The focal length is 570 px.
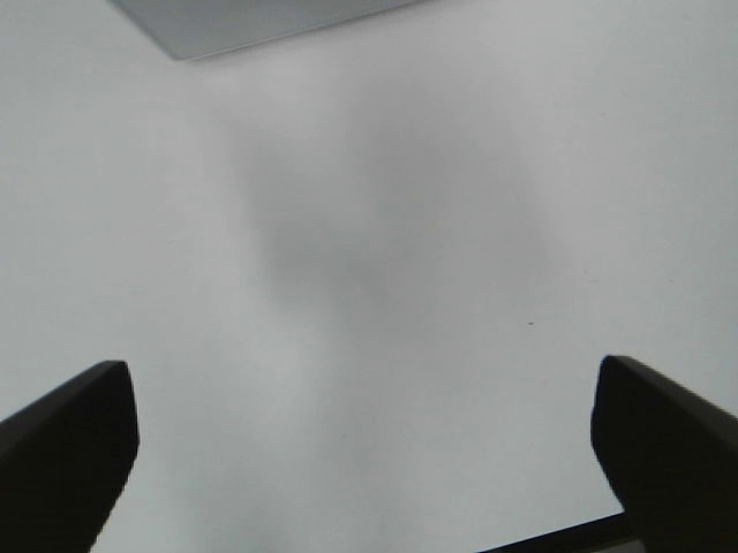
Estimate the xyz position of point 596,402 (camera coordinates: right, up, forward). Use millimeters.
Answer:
(49, -32, 122)

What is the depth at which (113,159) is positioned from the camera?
340 millimetres

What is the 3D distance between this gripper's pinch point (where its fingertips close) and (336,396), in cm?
23.6

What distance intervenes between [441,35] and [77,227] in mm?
245

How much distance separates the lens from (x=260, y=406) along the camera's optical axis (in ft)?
1.14

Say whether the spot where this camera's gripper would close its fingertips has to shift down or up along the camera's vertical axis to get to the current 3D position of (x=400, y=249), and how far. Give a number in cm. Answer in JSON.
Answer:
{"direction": "up", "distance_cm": 3.3}

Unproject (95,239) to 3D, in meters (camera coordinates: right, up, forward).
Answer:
(-0.162, 0.007, 0.341)

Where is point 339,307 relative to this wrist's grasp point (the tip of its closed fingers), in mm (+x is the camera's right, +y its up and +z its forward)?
(-17, -2, 226)

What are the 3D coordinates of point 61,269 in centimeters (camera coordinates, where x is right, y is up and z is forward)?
(-18.1, -1.1, 34.1)

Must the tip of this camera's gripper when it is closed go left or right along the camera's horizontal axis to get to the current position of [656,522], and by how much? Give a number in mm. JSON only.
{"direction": "right", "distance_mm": 51}

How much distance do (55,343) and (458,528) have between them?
26.9 cm

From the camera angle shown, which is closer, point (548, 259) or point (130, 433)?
point (130, 433)

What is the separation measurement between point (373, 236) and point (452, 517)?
0.595 feet

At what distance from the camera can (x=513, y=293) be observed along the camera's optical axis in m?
0.35

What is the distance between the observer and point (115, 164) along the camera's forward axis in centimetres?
34.0

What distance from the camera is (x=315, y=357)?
34.7cm

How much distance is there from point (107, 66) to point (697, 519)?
0.35m

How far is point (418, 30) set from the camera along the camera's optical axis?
342 millimetres

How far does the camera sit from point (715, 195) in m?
0.35

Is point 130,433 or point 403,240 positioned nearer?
point 130,433

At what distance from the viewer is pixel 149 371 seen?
13.57 inches

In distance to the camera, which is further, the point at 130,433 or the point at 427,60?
the point at 427,60

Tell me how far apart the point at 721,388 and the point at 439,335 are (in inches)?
7.09

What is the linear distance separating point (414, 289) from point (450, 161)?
3.18 inches

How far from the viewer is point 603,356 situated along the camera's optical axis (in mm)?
357
